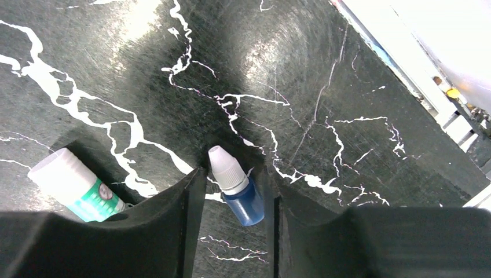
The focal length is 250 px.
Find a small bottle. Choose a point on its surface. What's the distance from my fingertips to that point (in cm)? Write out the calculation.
Where the fingertips would meet: pixel (232, 171), depth ≈ 14.9 cm
Small bottle: pixel (242, 198), depth ≈ 14.7 cm
Forward = object depth − fingertip depth = 14.7 − 14.9 = -0.2 cm
Right of the fingertips ≈ 0.6 cm
Down from the fingertips ≈ 1.5 cm
Distance = √(forward² + right² + down²) = √((-0.2)² + 0.6² + 1.5²) = 1.6 cm
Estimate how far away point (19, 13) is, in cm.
10.1
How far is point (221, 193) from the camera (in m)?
0.163
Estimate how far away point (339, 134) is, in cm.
15.9
